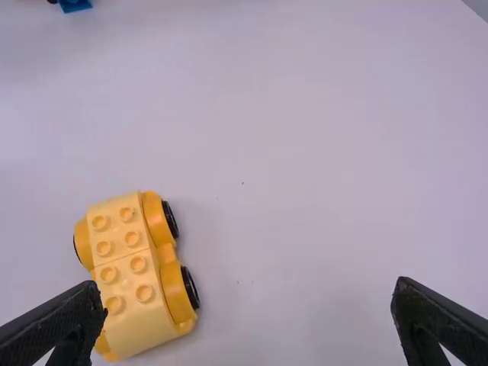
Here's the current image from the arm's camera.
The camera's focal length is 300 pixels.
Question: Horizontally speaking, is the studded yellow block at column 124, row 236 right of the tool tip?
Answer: Nope.

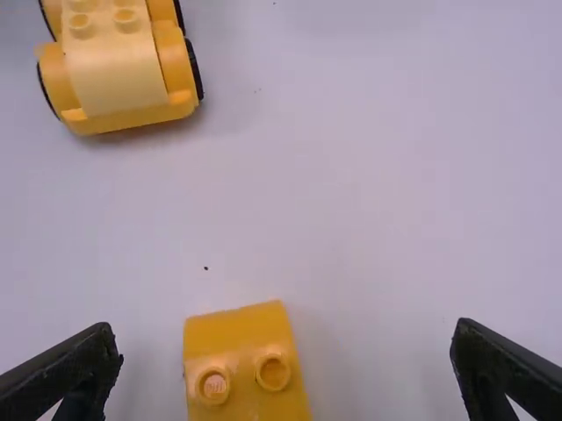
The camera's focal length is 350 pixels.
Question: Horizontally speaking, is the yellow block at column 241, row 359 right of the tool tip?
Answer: Nope.

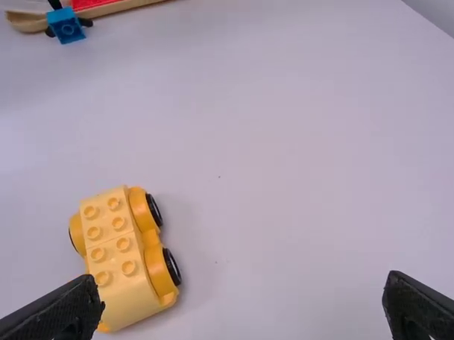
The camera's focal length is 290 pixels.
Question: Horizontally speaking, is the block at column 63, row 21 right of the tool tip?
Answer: Nope.

